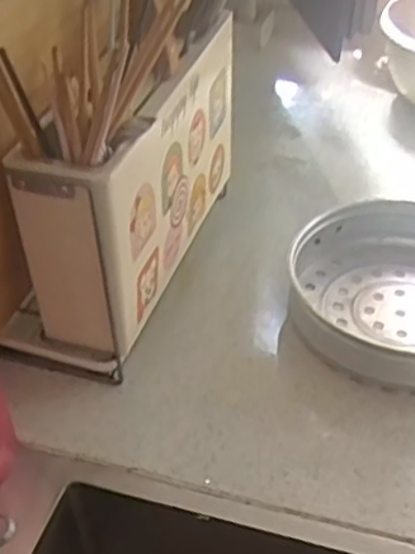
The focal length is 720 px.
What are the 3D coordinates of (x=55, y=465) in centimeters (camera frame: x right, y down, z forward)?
(-14.2, 17.5, 64.6)

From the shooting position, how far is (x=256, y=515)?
60.2 cm

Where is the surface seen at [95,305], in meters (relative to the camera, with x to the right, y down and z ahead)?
(-0.104, 0.027, 0.666)

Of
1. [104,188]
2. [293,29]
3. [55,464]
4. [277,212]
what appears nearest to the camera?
[104,188]

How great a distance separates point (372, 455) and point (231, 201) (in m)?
0.44

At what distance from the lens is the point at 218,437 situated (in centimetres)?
67.1

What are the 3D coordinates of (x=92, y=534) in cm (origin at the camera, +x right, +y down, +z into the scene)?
(-11.4, 25.2, 67.4)

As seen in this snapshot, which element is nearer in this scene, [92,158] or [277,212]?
[92,158]

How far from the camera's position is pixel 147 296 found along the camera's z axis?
0.72 metres

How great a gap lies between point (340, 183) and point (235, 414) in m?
0.49

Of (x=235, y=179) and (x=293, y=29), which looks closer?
(x=235, y=179)

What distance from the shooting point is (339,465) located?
0.65m

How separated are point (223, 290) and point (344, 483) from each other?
0.29 metres

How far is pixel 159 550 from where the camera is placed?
0.67 m

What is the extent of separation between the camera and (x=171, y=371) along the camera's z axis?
0.73 meters

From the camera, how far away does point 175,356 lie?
29.56 inches

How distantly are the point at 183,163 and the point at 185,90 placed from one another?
0.07 meters

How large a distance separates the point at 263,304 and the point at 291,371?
0.389 ft

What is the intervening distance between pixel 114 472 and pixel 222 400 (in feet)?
0.44

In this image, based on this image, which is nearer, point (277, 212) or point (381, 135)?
point (277, 212)

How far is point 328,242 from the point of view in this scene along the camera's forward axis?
2.871ft

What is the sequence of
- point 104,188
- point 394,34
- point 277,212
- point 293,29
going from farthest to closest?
point 293,29 > point 394,34 > point 277,212 > point 104,188

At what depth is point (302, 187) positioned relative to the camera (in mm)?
1053
